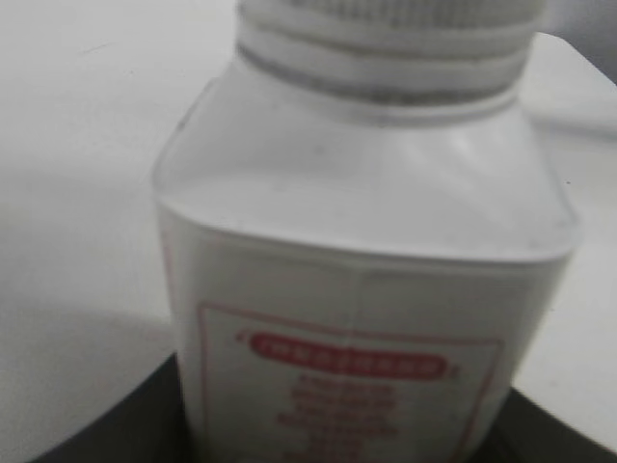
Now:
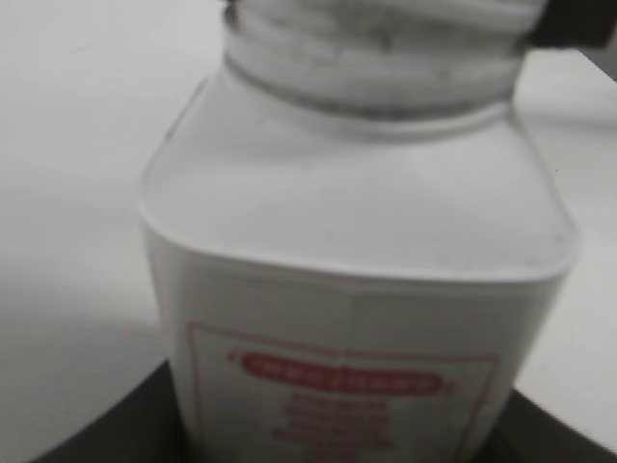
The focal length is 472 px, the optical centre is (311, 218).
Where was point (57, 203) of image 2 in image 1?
[80, 212]
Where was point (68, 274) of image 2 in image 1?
[90, 284]
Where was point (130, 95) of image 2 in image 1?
[152, 107]
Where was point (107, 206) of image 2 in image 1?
[129, 217]
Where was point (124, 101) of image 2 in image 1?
[147, 113]
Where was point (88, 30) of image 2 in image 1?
[112, 42]
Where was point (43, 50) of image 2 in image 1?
[69, 61]
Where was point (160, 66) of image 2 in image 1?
[182, 79]
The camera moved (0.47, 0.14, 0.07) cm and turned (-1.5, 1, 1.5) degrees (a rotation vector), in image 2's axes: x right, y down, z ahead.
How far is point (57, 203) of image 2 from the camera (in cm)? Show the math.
Match in image 1: (80, 212)
Lens distortion: small
Corrected for the turn = (80, 212) rotated by (1.5, -1, -1.5) degrees = (69, 206)
Disparity in x = 69 - 57 = 12 px
Pixels from centre = 69 - 311 = -242 px
Depth = (focal length * move right - pixels from centre * move ahead) / disparity = (472 * 0.47 - (-242) * 0.07) / 12 = (221.84 - (-16.94)) / 12 = 238.78 / 12 = 19.9 cm
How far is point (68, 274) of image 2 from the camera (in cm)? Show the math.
Match in image 1: (90, 284)
Lens distortion: small
Corrected for the turn = (90, 284) rotated by (1.5, -1, -1.5) degrees = (82, 278)
Disparity in x = 82 - 68 = 14 px
Pixels from centre = 82 - 311 = -229 px
Depth = (focal length * move right - pixels from centre * move ahead) / disparity = (472 * 0.47 - (-229) * 0.07) / 14 = (221.84 - (-16.03)) / 14 = 237.87 / 14 = 17.0 cm
